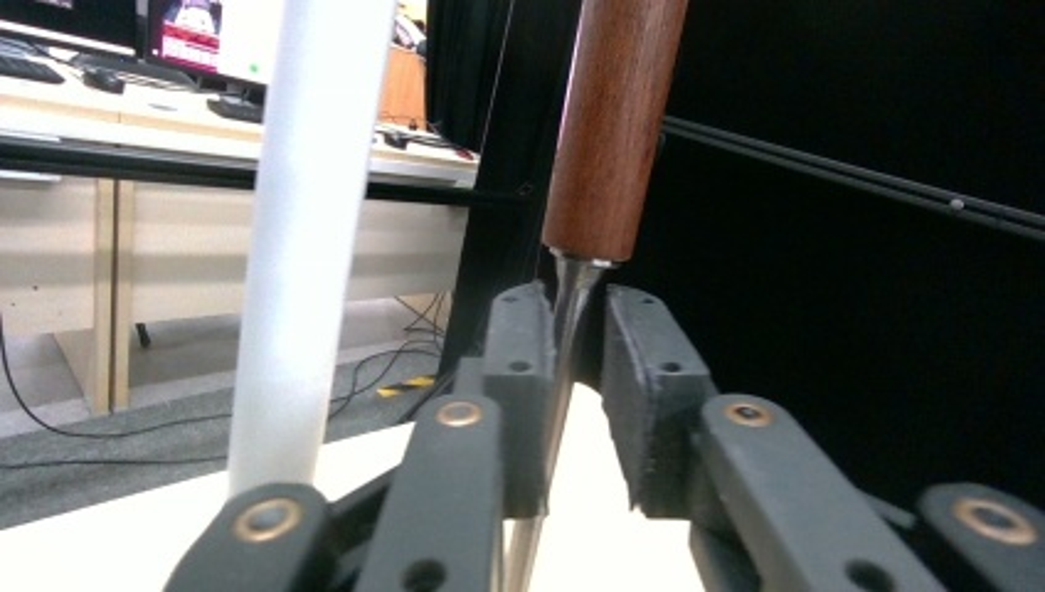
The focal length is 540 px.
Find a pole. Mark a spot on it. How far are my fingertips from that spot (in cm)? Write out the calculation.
Where the fingertips would meet: at (568, 331), depth ≈ 11.4 cm
Pole: at (306, 247), depth ≈ 9.5 cm
Forward = object depth - fingertip depth = 9.5 - 11.4 = -1.9 cm
Right of the fingertips ≈ -4.8 cm
Down from the fingertips ≈ -1.6 cm
Straight-line distance = sqrt(forward^2 + right^2 + down^2) = sqrt((-1.9)^2 + (-4.8)^2 + (-1.6)^2) = 5.4 cm
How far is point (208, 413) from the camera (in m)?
1.408
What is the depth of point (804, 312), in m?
1.147
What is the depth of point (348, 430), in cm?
153.7
